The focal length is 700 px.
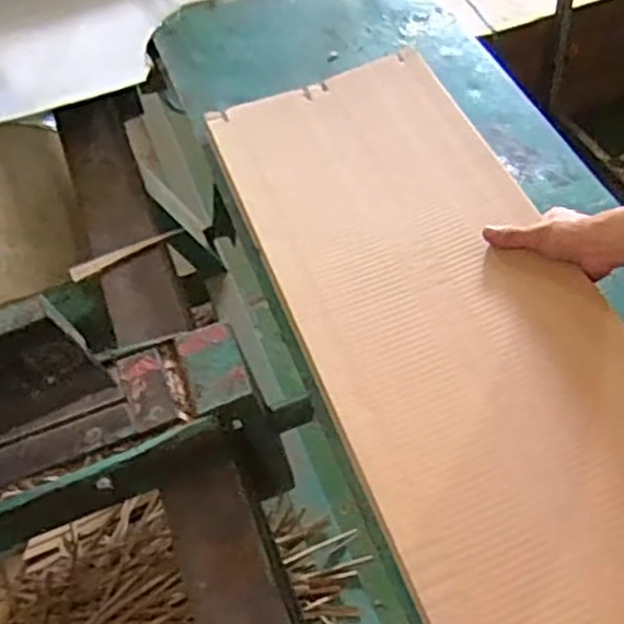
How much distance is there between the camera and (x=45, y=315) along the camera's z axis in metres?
0.593

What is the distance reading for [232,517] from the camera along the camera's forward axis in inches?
26.54

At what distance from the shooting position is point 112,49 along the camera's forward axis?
1045 millimetres

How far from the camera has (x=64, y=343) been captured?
61.7cm

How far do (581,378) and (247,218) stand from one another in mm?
388

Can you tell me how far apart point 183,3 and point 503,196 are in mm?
608

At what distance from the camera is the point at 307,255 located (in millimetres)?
738

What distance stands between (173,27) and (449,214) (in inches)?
21.14

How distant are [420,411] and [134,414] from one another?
10.55 inches

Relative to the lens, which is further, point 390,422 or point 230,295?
point 230,295

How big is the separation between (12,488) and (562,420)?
1.602ft

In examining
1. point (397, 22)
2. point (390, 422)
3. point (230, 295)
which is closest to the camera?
point (390, 422)

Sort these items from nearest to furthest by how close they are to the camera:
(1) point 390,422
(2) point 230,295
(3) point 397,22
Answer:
(1) point 390,422 → (3) point 397,22 → (2) point 230,295

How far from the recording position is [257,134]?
848mm

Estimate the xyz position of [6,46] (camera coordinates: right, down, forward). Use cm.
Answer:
(-37.3, -33.3, 102.8)

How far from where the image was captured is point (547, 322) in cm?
63.0

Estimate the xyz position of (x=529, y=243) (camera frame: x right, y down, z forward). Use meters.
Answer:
(0.221, -0.068, 0.676)

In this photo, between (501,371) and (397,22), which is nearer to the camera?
(501,371)

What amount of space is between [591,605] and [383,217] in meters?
0.450

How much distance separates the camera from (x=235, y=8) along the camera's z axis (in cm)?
108.1

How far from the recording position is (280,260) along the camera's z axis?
729mm

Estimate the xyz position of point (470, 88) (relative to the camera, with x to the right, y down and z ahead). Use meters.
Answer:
(0.215, -0.292, 0.921)

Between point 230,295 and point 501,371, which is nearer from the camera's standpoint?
point 501,371
